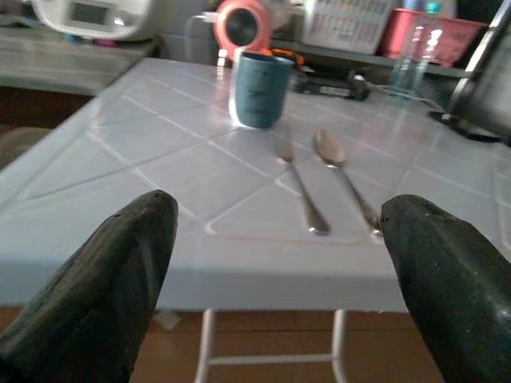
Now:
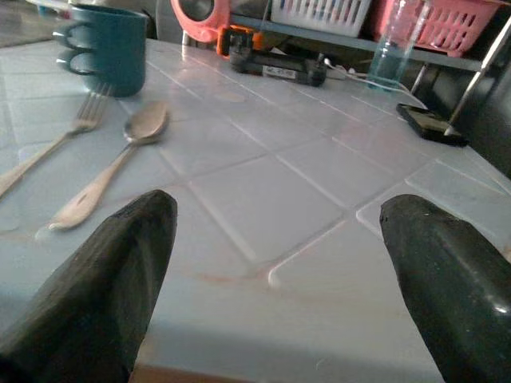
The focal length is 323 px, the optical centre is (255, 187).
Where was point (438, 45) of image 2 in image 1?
[436, 58]
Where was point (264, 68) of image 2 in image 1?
[322, 88]
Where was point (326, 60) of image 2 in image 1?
[358, 76]
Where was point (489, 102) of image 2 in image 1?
[472, 101]
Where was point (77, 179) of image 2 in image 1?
[344, 200]
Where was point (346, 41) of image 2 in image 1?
[365, 58]
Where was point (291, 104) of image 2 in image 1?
[368, 120]
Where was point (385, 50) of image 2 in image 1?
[404, 66]
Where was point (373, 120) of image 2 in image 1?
[426, 127]
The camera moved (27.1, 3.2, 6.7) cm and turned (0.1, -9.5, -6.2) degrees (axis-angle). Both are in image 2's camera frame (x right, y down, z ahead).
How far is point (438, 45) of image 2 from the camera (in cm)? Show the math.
Same point in image 1: (436, 58)
Lens distortion: small
Corrected for the turn = (436, 58) rotated by (-0.1, 9.5, 6.2) degrees = (529, 69)
Disparity in x = 529 - 438 = 91 px
Pixels from centre = 529 - 255 = 274 px
Depth = (focal length · move right - pixels from centre · move ahead) / disparity = (323 · 27.1 - 274 · 6.7) / 91 = (8753.3 - 1835.8) / 91 = 6917.5 / 91 = 76.0 cm
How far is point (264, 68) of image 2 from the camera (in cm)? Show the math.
Same point in image 1: (322, 88)
Lens distortion: small
Corrected for the turn = (322, 88) rotated by (-0.1, 9.5, 6.2) degrees = (391, 95)
Disparity in x = 391 - 264 = 127 px
Pixels from centre = 391 - 255 = 136 px
Depth = (focal length · move right - pixels from centre · move ahead) / disparity = (323 · 27.1 - 136 · 6.7) / 127 = (8753.3 - 911.2) / 127 = 7842.1 / 127 = 61.7 cm
